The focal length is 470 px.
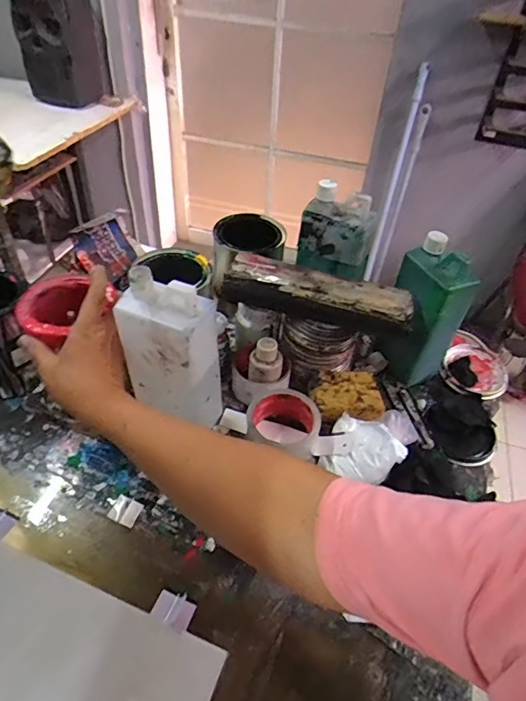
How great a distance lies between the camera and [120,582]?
0.490m

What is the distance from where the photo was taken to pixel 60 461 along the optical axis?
587mm

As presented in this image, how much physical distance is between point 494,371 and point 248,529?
1.794 ft

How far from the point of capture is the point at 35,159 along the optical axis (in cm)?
140.1

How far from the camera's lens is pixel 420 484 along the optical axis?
0.590 meters

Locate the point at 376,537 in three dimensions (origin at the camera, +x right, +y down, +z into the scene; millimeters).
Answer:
(71, 118, 293)

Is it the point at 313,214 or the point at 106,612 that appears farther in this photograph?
the point at 313,214

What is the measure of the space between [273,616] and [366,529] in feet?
0.810

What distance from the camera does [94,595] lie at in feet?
1.572

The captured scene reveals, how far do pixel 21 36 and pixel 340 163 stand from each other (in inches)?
49.10

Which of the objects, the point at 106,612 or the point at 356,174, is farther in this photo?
the point at 356,174

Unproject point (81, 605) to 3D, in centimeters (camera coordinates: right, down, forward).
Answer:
(-18.4, 25.8, 47.2)

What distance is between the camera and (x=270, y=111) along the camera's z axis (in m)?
2.026

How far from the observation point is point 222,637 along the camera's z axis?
463 mm

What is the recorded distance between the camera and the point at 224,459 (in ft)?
1.229

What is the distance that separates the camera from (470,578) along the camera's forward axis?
9.53 inches

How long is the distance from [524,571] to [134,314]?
39.3cm

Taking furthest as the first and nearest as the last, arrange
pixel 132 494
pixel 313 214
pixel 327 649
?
pixel 313 214
pixel 132 494
pixel 327 649

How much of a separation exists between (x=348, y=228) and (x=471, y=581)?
469 millimetres

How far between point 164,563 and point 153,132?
198.6 centimetres

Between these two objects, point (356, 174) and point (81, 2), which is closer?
point (81, 2)

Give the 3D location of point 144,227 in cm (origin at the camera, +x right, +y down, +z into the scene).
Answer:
(-56.6, -58.5, 222.4)

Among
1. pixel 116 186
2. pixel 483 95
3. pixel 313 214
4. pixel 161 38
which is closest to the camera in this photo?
pixel 313 214
